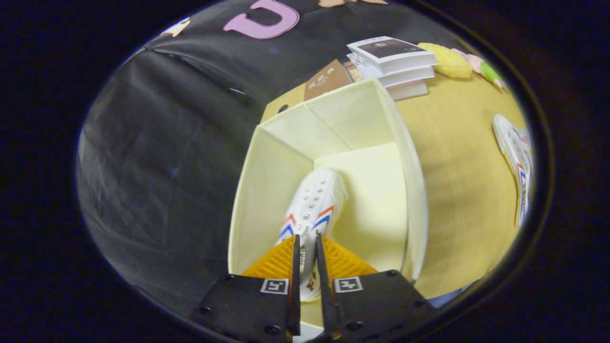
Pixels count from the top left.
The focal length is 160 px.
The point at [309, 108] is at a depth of 19.3 cm.
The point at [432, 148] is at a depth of 20.9 cm.
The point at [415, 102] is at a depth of 25.0 cm.
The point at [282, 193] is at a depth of 25.5 cm.
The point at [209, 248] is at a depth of 56.8 cm.
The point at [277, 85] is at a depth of 73.8 cm.
